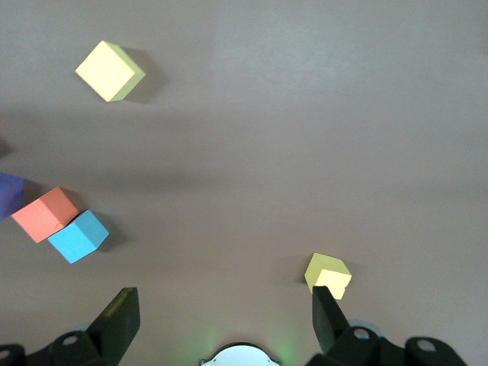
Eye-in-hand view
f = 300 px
the light blue block @ column 84, row 235 forward separation from the gripper tips along the approach axis: 33.8 cm.
the light blue block @ column 84, row 235 lateral side vs the fingertips: Left.
